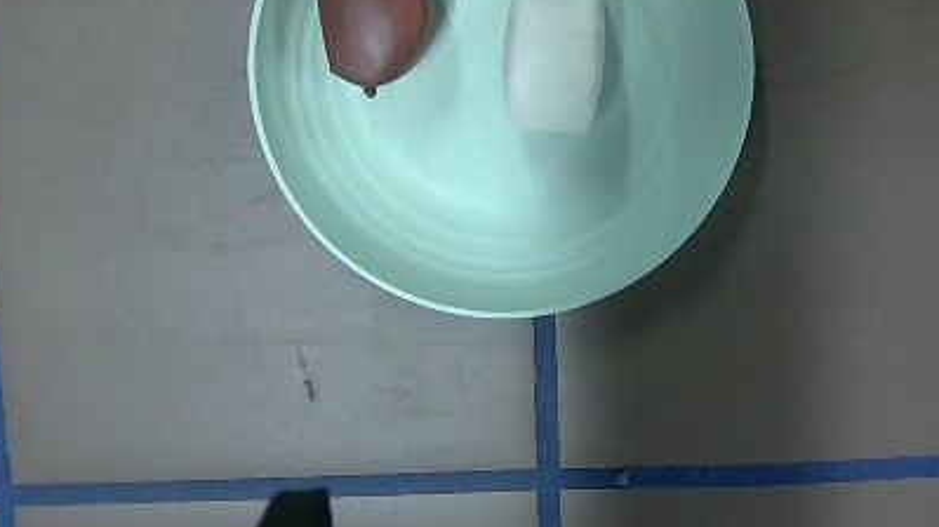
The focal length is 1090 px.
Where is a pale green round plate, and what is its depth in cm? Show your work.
Position in the image: (476, 215)
Edge pixels: (248, 67), (751, 67)
Size in pixels = 751 - 248 = 503 px
Physical size ≈ 19.9 cm
Depth = focal length × physical size / size in pixels = 1090 × 19.9 / 503 = 43.1 cm
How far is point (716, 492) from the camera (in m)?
0.483
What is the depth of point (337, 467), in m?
0.482
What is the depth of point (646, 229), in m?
0.454
